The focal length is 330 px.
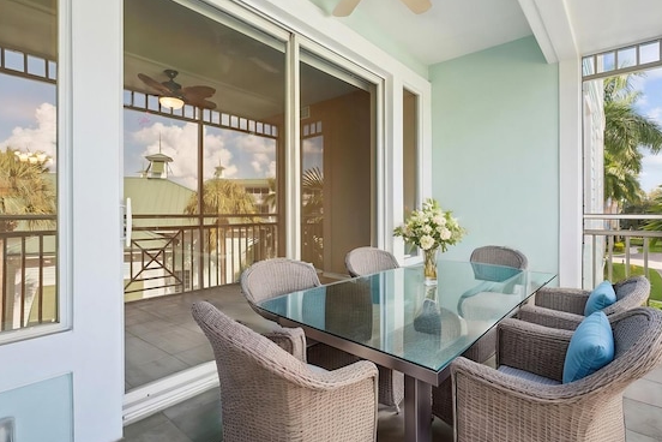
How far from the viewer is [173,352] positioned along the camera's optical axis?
256 cm

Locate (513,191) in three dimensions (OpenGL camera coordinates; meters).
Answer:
(2.08, 0.34, -3.65)

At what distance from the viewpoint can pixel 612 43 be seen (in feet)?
9.85

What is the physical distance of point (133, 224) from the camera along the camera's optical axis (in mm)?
2696

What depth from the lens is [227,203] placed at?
12.1 ft

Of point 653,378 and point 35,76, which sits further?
point 653,378

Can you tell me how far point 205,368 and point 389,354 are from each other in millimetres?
1634

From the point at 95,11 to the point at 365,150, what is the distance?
2709mm

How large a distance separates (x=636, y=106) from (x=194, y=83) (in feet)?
14.0

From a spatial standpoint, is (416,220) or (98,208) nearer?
(98,208)

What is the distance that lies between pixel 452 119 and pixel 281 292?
3.20 metres

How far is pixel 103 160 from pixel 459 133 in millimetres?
3669

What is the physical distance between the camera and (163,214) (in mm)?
3351

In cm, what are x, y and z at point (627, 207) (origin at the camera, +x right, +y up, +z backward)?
(293, 14, -311)

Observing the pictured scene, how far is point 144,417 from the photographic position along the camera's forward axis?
78.5 inches

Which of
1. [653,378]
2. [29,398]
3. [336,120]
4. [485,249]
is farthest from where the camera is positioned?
[336,120]

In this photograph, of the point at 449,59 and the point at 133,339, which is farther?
the point at 449,59

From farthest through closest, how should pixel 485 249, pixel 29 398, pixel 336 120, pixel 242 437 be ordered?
pixel 336 120 → pixel 485 249 → pixel 29 398 → pixel 242 437

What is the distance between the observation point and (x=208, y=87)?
11.0 ft

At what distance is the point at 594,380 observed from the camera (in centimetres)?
89

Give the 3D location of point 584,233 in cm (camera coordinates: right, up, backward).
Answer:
(265, -13, -332)

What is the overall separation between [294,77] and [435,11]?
61.6 inches

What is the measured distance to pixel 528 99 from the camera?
350cm
